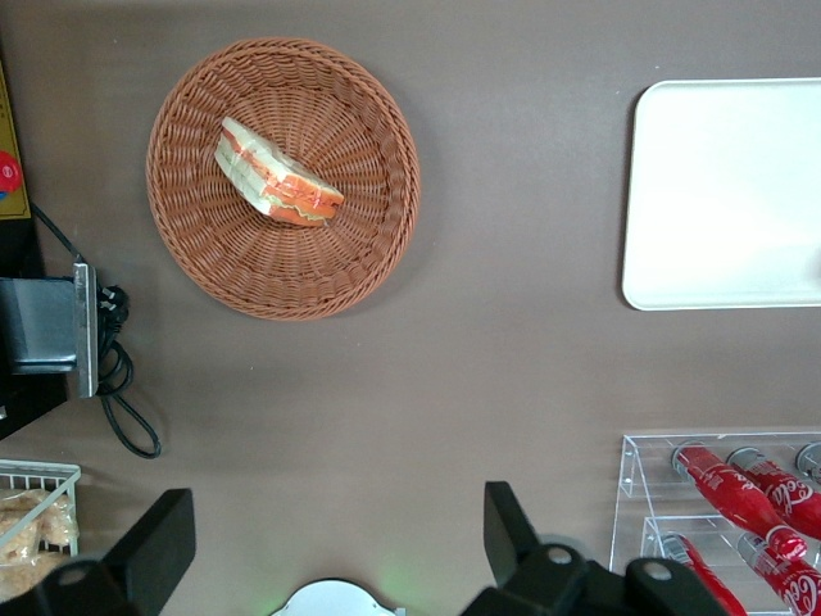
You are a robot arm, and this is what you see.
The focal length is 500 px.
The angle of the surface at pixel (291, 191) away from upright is 42 deg.
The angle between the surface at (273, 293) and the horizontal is 51 deg.
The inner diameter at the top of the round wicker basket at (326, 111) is 27 cm.
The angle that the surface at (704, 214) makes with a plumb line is 90 deg.
